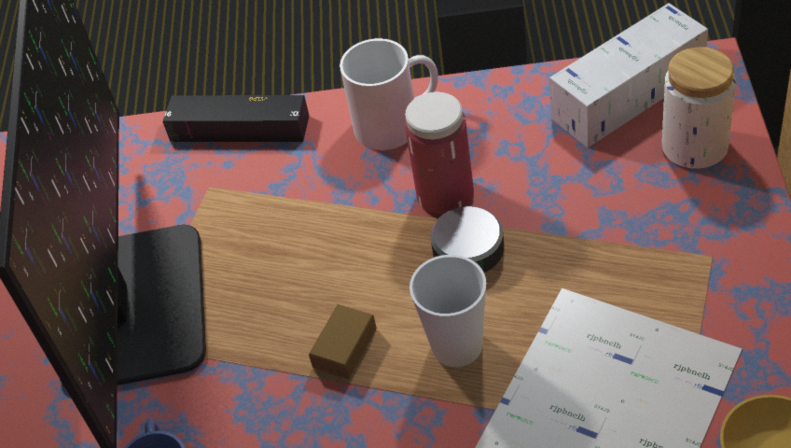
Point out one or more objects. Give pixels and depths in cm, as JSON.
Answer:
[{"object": "jar", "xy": [439, 152], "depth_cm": 144.8}, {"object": "monitor", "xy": [82, 230], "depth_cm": 131.3}]

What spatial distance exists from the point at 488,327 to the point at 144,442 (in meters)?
0.402

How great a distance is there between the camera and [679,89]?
1449 millimetres

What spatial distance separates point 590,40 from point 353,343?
1.813 meters

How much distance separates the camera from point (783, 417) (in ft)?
4.236

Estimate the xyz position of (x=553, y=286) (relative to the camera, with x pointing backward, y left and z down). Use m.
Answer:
(-1.447, -0.181, 0.071)

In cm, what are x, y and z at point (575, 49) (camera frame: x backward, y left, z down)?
(-302.1, -43.2, -41.7)

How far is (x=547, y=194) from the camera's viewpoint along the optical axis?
1.538 metres

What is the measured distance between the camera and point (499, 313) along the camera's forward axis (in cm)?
143.2

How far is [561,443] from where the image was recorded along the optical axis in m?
1.314

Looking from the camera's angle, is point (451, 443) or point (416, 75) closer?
point (451, 443)

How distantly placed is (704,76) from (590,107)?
0.147 metres

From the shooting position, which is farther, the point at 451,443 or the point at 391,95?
the point at 391,95

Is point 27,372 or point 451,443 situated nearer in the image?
point 451,443

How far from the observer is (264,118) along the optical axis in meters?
1.630

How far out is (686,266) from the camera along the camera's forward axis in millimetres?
1442

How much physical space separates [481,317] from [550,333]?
105 millimetres

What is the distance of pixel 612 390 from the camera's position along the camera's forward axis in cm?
134.8
